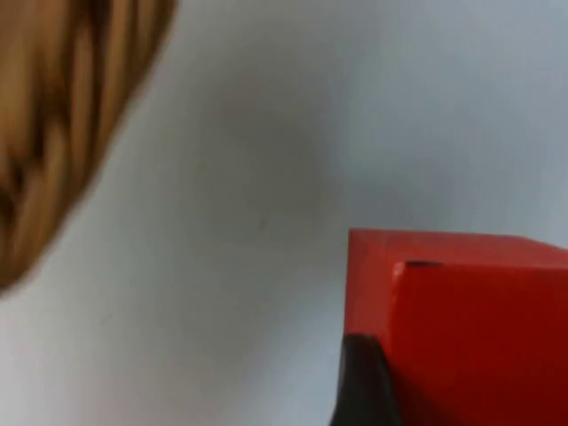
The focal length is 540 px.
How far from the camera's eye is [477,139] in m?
0.22

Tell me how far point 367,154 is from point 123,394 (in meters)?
0.14

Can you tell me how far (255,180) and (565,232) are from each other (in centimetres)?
13.0

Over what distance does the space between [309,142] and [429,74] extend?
53mm

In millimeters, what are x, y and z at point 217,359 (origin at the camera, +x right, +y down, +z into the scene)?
(-27, 54, 223)

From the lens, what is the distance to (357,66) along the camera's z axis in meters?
0.21

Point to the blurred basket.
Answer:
(62, 116)

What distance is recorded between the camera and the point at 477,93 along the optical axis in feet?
0.70

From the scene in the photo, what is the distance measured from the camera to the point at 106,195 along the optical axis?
20.9cm

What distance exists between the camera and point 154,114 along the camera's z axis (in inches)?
8.08

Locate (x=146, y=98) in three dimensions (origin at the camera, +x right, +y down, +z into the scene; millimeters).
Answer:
(-51, -49, 204)

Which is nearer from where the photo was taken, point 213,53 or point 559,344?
point 559,344

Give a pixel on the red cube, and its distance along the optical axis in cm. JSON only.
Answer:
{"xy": [461, 320], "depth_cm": 10.7}

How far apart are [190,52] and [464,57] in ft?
0.34

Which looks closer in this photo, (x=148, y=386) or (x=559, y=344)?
(x=559, y=344)

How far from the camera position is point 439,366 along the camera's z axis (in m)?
0.11

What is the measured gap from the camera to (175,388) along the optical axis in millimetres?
223

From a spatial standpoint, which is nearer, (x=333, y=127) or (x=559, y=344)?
(x=559, y=344)

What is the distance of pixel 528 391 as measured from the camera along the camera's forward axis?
0.11m
